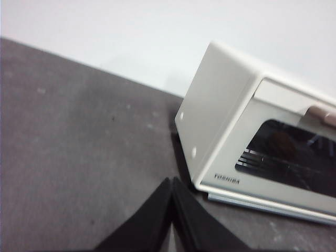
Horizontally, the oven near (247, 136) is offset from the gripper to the right.
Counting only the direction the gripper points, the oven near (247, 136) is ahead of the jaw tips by seventeen centimetres.
